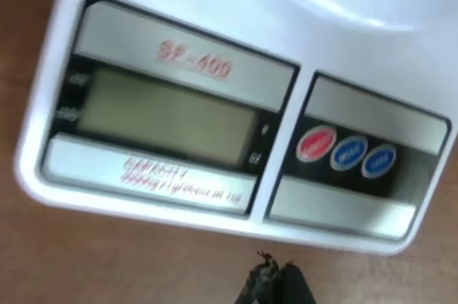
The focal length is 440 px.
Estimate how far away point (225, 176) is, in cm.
14.7
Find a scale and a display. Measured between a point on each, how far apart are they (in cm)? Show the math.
Scale: at (249, 97), depth ≈ 14.4 cm
Display: at (142, 110), depth ≈ 13.2 cm
Difference across the image ≈ 3.2 cm
Depth difference = 14.4 − 13.2 = 1.2 cm
Distance = √(difference across the image² + depth difference²) = √(3.2² + 1.2²) = 3.4 cm
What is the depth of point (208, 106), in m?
0.139
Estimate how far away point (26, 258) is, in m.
0.140
